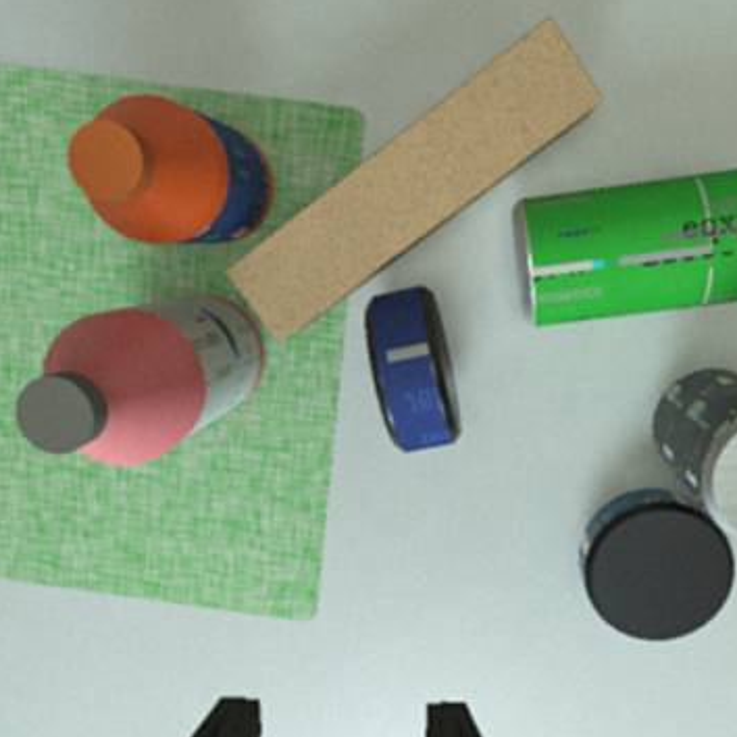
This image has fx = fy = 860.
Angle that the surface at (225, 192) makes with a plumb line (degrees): 1
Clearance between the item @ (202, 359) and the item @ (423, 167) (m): 0.019
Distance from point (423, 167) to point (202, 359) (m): 0.140
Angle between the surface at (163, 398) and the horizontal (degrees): 61
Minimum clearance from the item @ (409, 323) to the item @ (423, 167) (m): 0.009
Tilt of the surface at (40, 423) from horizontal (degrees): 0
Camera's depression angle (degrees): 79
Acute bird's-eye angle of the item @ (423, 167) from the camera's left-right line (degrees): 37
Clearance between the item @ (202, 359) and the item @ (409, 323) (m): 0.070
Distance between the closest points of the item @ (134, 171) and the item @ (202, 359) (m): 0.029
